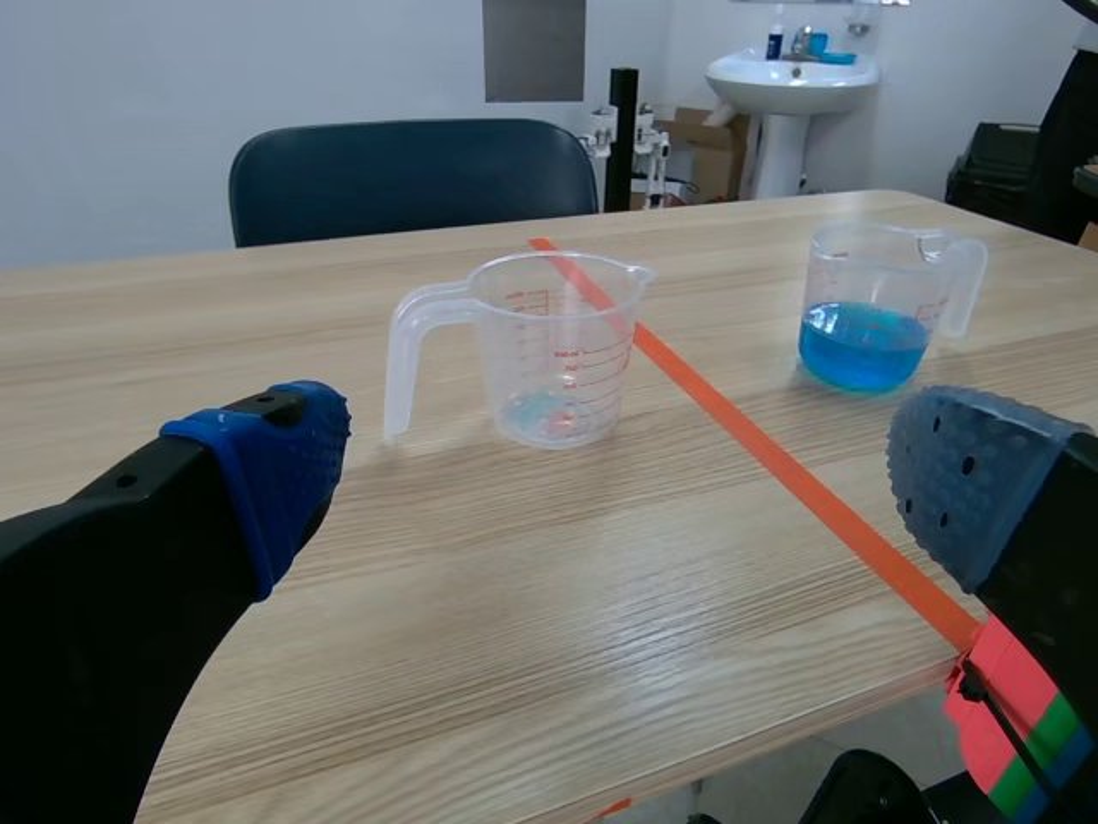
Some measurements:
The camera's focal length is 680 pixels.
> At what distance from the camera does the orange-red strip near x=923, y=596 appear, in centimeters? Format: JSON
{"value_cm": 28.8}
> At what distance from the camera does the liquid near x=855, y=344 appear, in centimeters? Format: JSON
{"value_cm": 41.4}
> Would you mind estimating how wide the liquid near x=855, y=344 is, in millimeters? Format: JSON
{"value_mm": 74}
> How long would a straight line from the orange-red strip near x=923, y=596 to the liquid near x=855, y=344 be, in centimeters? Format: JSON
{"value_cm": 17.9}
